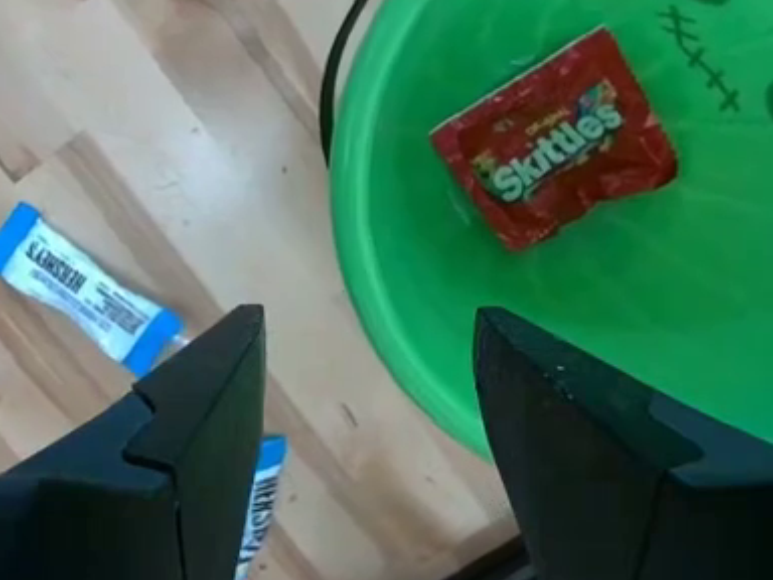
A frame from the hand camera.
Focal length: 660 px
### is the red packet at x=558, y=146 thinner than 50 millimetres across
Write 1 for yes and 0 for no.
0

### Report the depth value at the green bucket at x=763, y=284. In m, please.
About 0.215 metres

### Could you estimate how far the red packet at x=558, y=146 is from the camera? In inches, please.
About 10.7 inches

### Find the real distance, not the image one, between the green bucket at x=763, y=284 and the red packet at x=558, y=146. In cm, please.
About 9.2 centimetres

